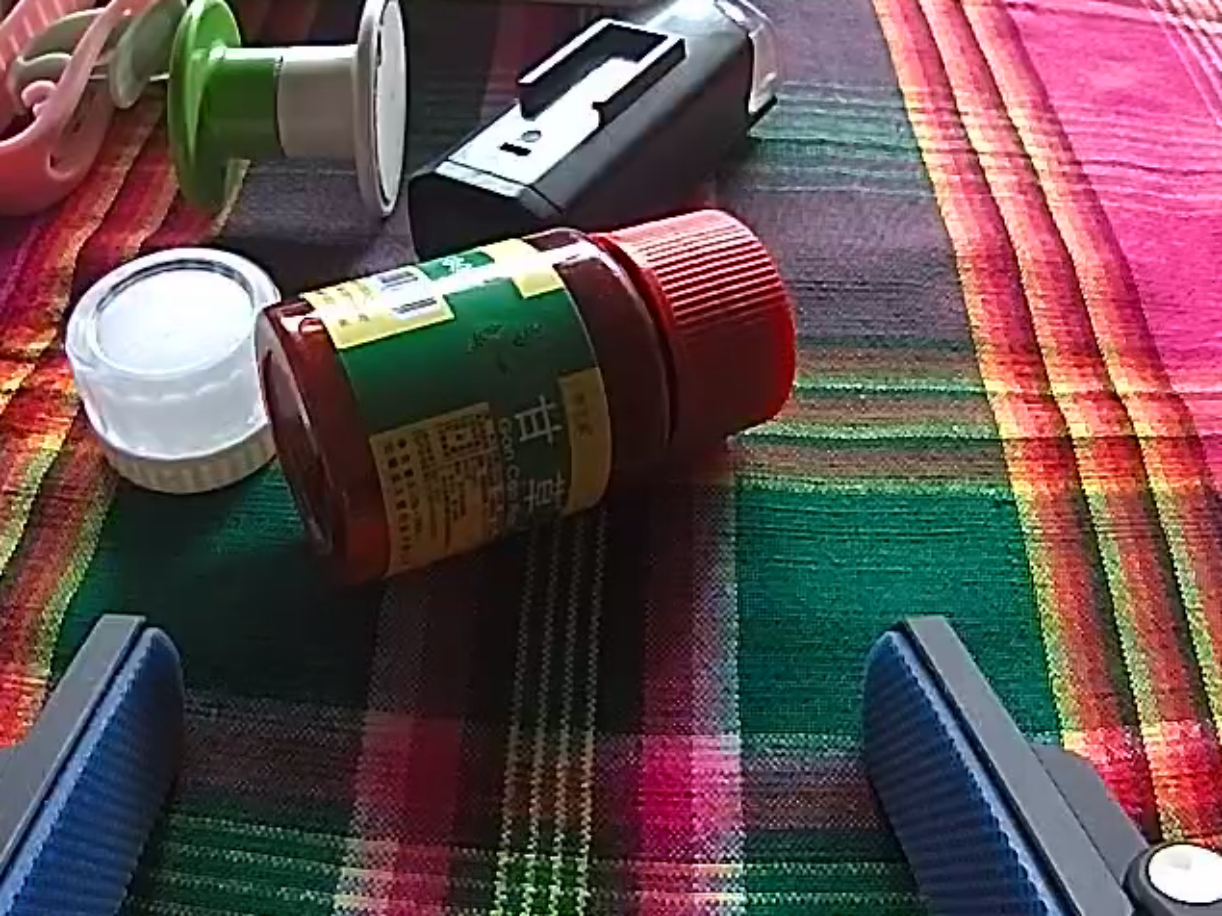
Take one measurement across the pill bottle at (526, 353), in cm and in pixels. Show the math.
Physical size ≈ 3.0 cm
Opposite edges: (496, 242), (571, 513)
Size in pixels = sqrt((571 - 496)^2 + (513 - 242)^2) = 281 px
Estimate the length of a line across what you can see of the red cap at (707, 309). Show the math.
Physical size ≈ 2.5 cm
Opposite edges: (673, 218), (750, 425)
Size in pixels = sqrt((750 - 673)^2 + (425 - 218)^2) = 221 px
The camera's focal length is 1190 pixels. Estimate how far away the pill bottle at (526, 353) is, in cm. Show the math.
Depth = focal length * physical size / size in pixels = 1190 * 3.0 / 281 = 12.7 cm
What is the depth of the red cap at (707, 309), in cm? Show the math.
Depth = focal length * physical size / size in pixels = 1190 * 2.5 / 221 = 13.5 cm
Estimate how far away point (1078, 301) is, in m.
0.166
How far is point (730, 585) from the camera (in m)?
0.132
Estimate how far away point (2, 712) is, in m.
0.119
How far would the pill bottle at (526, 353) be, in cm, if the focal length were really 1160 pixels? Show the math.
Depth = focal length * physical size / size in pixels = 1160 * 3.0 / 281 = 12.4 cm
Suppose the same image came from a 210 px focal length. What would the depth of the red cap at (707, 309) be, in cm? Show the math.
Depth = focal length * physical size / size in pixels = 210 * 2.5 / 221 = 2.4 cm
